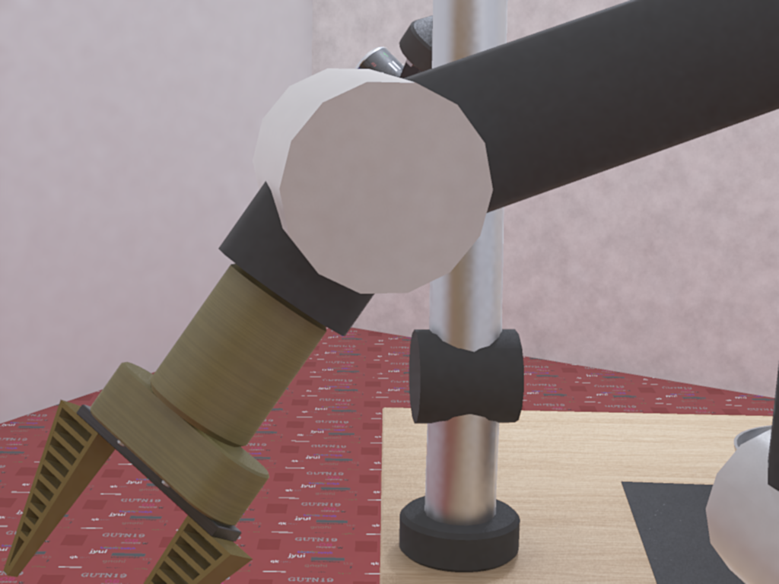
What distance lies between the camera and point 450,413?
44.58 inches

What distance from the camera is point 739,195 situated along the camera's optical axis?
12.468ft

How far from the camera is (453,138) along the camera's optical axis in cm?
60.9

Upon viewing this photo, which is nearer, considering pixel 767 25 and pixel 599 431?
pixel 767 25

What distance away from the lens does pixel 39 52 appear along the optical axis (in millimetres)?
3411

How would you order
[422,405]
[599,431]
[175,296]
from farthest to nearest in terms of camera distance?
1. [175,296]
2. [599,431]
3. [422,405]

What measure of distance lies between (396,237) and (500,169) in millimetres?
61

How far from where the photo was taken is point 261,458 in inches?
127.86

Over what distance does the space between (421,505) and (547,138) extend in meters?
0.628

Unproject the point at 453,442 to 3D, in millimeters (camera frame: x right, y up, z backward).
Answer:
(54, -127, -1142)

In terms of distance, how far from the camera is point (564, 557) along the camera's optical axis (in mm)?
1184

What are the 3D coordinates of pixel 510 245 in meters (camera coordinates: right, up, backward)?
(0.374, 0.142, -4.194)

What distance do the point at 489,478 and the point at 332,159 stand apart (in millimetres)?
611

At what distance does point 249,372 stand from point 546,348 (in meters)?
3.604

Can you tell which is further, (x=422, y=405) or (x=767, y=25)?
(x=422, y=405)

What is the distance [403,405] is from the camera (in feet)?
12.111

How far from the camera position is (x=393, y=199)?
609mm

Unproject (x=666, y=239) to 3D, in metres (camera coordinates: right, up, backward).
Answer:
(0.802, 0.151, -3.932)

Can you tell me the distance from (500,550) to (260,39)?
127.67 inches

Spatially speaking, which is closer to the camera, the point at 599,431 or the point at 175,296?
the point at 599,431

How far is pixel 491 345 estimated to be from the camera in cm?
113.3

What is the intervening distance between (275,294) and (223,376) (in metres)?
0.045

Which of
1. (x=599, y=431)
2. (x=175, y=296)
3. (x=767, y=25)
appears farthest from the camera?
(x=175, y=296)
